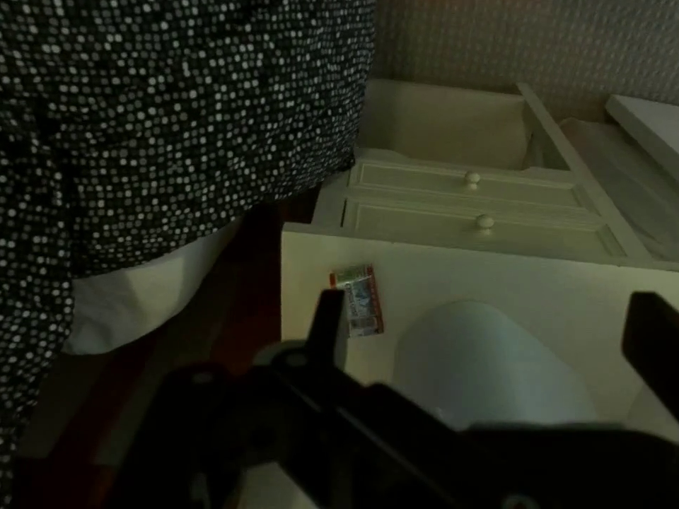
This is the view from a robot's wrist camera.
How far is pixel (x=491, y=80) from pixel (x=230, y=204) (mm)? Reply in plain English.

In the real scene, pixel (x=491, y=80) and pixel (x=230, y=204) are separated by 760 mm, point to point.

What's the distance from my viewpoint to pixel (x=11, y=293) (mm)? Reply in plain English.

Measured from the camera, pixel (x=11, y=293) is 361 mm away.

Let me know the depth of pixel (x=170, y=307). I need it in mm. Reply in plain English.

Pixel (x=170, y=307) lies at roughly 512 mm from the camera.

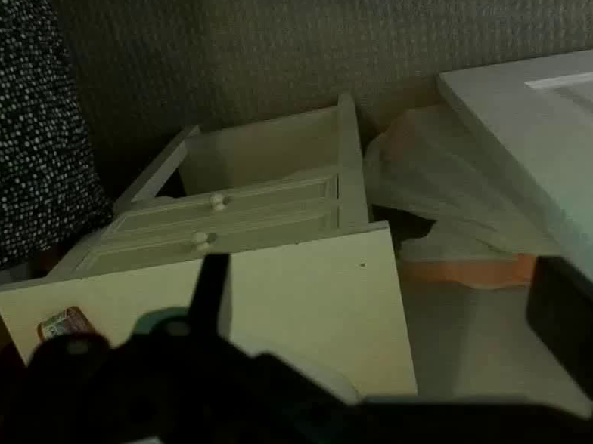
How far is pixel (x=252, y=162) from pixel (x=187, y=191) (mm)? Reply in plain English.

In the real scene, pixel (x=252, y=162) and pixel (x=187, y=191) are separated by 148 mm, point to point.

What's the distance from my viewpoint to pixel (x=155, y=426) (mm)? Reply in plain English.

Measured from the camera, pixel (x=155, y=426) is 115 mm away.

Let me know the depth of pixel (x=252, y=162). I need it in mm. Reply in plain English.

Pixel (x=252, y=162) lies at roughly 1075 mm from the camera.

